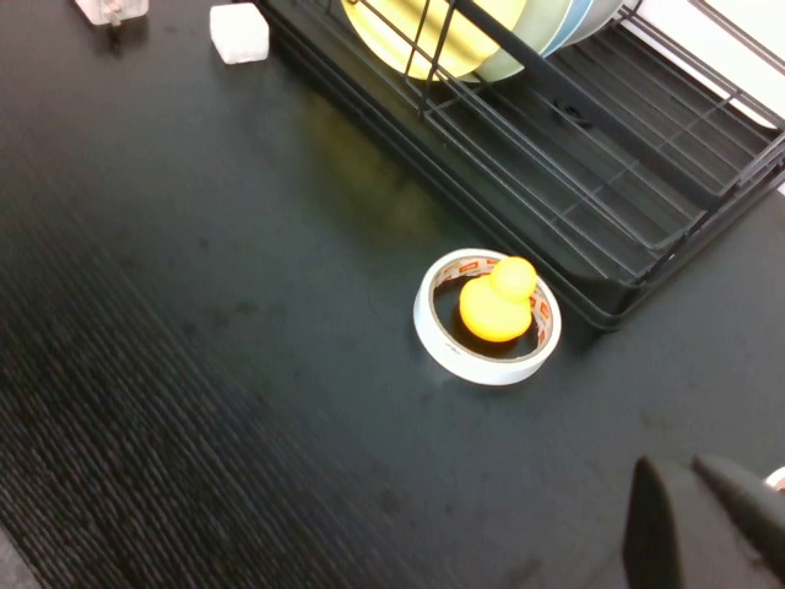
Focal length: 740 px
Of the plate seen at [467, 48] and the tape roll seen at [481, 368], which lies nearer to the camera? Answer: the tape roll
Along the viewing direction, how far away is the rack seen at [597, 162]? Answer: 57.6 cm
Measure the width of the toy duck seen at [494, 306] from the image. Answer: 4.3 cm
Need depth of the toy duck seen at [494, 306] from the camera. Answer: 45.8 cm
